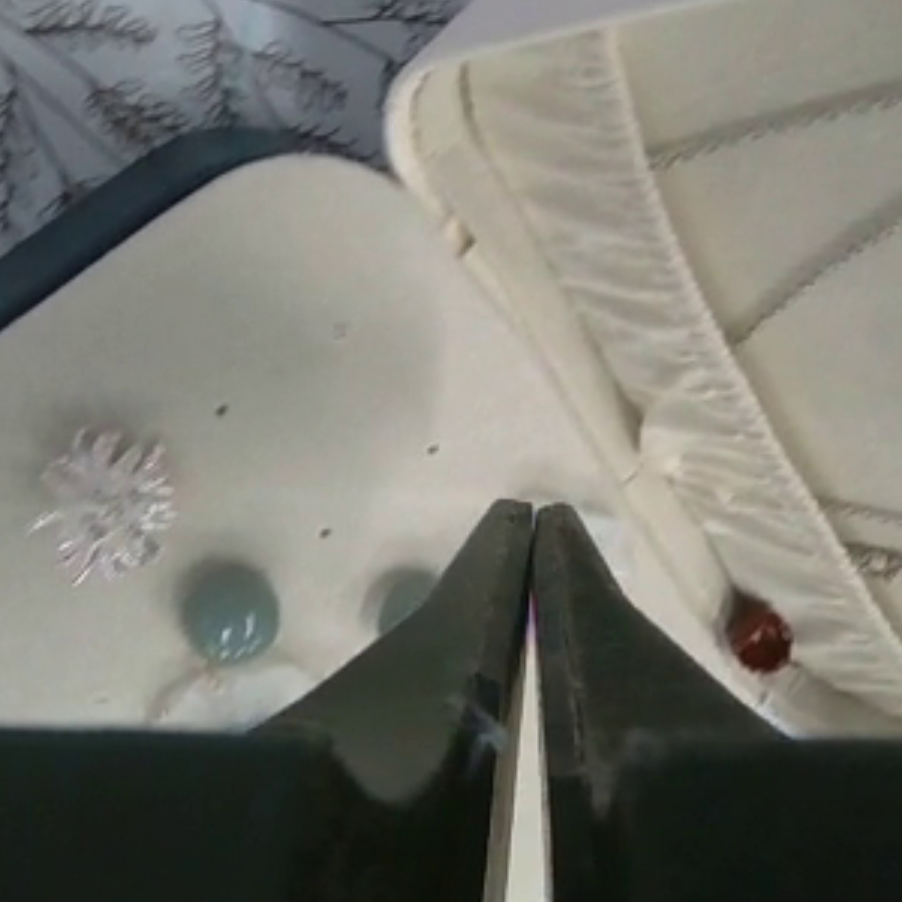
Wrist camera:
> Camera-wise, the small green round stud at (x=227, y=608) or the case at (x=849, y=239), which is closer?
The case
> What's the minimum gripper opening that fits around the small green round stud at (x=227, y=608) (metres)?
0.014 m
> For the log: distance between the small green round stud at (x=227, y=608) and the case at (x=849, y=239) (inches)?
4.0 in
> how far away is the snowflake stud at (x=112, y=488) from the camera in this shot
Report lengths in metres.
0.160 m
